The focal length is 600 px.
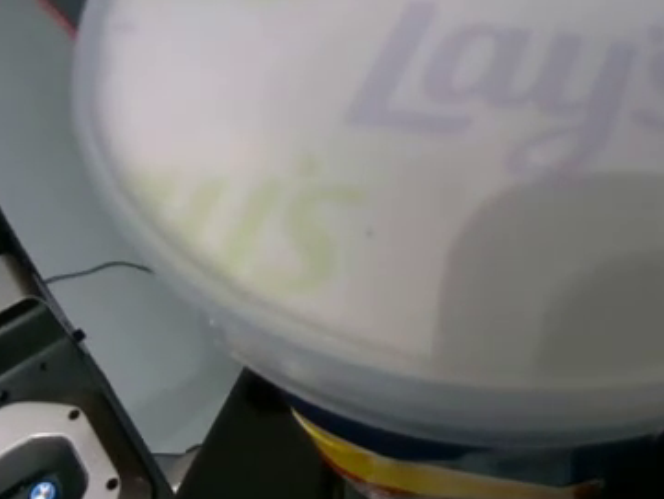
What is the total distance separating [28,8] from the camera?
6.210 ft

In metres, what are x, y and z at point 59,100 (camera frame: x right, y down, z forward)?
(-0.716, -0.396, 1.709)

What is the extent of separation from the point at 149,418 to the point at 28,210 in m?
0.633

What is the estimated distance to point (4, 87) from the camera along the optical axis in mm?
1762

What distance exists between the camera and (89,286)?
1471 mm

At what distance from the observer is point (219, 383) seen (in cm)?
129.4

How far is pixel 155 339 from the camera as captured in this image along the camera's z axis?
1373mm

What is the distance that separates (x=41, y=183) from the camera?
1.598 metres

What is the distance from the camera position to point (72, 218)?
5.041 feet

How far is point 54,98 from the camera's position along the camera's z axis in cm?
171.7

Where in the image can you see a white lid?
[515,162]

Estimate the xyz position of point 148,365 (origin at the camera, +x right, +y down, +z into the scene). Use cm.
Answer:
(-38.7, 25.0, 134.8)
